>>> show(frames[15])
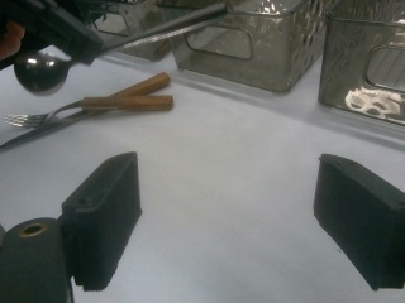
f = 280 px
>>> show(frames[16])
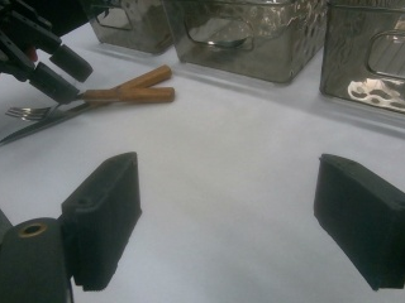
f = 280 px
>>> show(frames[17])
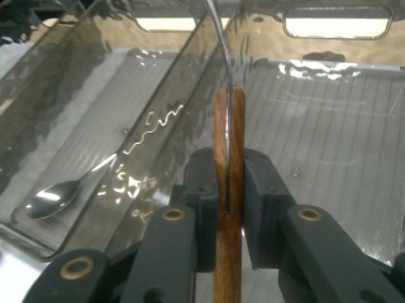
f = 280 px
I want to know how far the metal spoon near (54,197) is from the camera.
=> 25.6 centimeters.
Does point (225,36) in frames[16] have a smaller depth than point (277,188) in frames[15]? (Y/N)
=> N.
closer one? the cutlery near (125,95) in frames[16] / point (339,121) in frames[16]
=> Point (339,121) in frames[16].
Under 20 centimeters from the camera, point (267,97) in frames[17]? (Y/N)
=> N.
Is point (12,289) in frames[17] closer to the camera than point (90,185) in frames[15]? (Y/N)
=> N.
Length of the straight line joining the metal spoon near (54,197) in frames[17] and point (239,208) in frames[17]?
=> 22.6 centimeters.
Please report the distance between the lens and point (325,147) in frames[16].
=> 20.4 centimeters.
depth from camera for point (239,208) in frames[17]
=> 9.0 centimeters.
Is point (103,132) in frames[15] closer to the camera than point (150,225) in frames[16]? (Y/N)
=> N.
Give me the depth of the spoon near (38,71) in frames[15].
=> 24.4 centimeters.
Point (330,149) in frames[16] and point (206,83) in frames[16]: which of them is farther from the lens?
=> Point (206,83) in frames[16].
